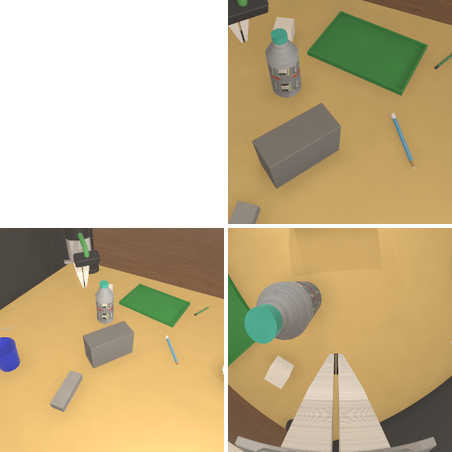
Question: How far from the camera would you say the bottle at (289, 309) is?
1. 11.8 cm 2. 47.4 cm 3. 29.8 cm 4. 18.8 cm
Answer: 1

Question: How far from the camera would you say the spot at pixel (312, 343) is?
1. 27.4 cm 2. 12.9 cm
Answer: 1

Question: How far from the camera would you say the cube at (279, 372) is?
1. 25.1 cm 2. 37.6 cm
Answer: 1

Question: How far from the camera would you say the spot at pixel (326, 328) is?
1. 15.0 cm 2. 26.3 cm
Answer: 2

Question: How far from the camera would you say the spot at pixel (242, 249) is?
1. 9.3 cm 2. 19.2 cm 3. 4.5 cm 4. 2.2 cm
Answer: 2

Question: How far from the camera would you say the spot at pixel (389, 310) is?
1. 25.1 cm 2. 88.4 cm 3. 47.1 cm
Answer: 1

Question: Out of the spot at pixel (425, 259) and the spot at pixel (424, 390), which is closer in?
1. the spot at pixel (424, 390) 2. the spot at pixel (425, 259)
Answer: 2

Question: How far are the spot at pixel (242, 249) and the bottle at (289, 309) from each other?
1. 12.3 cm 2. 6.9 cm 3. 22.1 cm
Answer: 3

